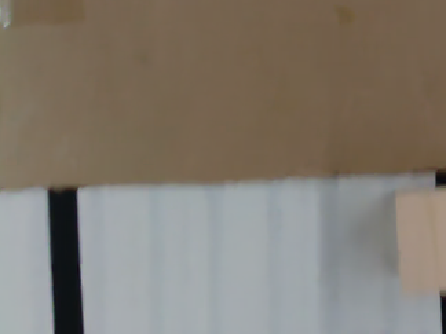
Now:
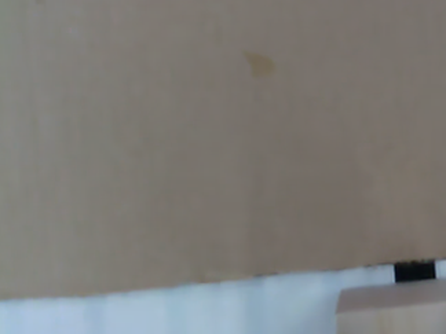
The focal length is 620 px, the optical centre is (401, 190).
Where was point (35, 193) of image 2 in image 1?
[175, 105]
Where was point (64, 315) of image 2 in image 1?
[191, 197]
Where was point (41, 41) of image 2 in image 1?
out of view
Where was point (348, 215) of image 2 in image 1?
[403, 132]
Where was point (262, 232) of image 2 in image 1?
[338, 142]
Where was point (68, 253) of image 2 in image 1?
[197, 151]
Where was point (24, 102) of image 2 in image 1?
[169, 38]
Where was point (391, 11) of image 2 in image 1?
out of view
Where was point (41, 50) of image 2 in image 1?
[184, 0]
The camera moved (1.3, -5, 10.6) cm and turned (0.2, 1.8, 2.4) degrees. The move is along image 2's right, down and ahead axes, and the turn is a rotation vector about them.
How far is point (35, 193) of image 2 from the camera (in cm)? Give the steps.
In image 1: (175, 105)
Lens distortion: small
With the camera's turn undone = (175, 105) rotated by (-0.2, -1.8, -2.4) degrees = (149, 116)
Disparity in x = 149 - 35 = 114 px
Pixels from centre = 149 - 401 = -252 px
Depth = (focal length · move right - pixels from centre · move ahead) / disparity = (620 · 1.3 - (-252) · 10.6) / 114 = (806 - (-2671.2)) / 114 = 3477.2 / 114 = 30.5 cm
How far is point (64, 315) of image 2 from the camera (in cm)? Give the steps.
In image 1: (191, 197)
Lens distortion: small
With the camera's turn undone = (191, 197) rotated by (-0.2, -1.8, -2.4) degrees = (170, 209)
Disparity in x = 170 - 64 = 106 px
Pixels from centre = 170 - 401 = -231 px
Depth = (focal length · move right - pixels from centre · move ahead) / disparity = (620 · 1.3 - (-231) · 10.6) / 106 = (806 - (-2448.6)) / 106 = 3254.6 / 106 = 30.7 cm
